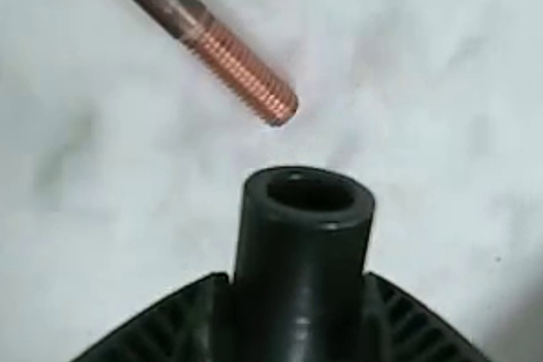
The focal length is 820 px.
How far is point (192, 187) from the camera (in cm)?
20.2
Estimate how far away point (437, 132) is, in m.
0.192
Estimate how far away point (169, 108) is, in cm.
19.4
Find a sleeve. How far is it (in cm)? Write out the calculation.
Location: (304, 234)
Edges: (233, 291), (358, 307)
Apparent span = sqrt((358 - 233)**2 + (307 - 291)**2) = 126 px
Physical span ~ 1.9 cm
Distance from the camera = focal length * physical span / apparent span = 820 * 1.9 / 126 = 12.4 cm
